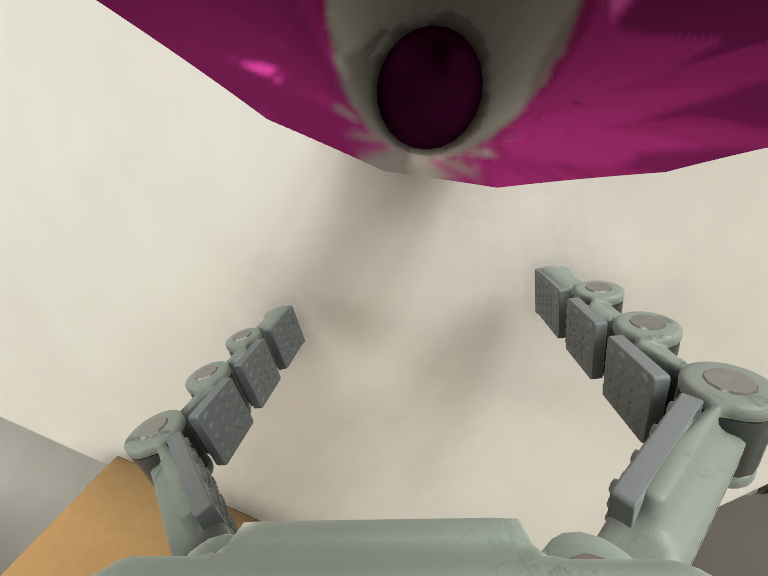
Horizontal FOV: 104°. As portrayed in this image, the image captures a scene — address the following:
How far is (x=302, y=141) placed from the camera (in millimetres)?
139

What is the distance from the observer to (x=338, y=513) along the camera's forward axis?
10.18 inches

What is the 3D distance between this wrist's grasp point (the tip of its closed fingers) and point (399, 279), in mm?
20

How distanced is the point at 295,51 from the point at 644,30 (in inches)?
1.74

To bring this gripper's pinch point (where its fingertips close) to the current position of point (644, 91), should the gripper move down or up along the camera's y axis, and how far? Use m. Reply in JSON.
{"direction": "up", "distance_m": 0.028}

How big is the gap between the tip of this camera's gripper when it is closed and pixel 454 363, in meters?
0.058

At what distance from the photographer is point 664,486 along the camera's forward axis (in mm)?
50

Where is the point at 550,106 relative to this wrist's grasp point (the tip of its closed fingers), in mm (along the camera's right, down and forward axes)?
(17, -41, -96)

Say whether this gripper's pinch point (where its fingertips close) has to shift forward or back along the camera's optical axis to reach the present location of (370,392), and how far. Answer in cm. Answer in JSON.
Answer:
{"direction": "forward", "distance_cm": 5.0}

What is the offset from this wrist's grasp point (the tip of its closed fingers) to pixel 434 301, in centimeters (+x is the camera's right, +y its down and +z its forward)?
(1.5, -0.2, 1.8)

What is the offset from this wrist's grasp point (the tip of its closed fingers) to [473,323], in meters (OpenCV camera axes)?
(0.038, 0.010, 0.021)

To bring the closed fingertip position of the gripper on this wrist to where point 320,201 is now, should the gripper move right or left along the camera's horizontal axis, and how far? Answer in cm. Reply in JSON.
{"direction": "left", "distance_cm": 4.4}

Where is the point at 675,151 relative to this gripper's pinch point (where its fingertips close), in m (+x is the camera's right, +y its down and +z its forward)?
(0.003, -0.017, -0.133)

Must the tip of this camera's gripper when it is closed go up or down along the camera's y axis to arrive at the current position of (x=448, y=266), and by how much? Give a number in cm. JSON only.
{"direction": "up", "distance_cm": 2.1}

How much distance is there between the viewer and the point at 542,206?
141 mm

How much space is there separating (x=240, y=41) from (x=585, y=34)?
0.189 feet

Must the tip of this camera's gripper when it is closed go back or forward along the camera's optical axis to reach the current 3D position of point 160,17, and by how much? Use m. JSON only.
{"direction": "back", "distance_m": 0.133}

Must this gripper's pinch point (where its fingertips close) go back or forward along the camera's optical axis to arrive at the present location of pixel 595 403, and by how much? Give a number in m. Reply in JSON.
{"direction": "forward", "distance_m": 0.036}

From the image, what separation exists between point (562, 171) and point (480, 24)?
121 millimetres

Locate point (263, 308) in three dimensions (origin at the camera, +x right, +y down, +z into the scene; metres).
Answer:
(-0.071, 0.012, 0.179)
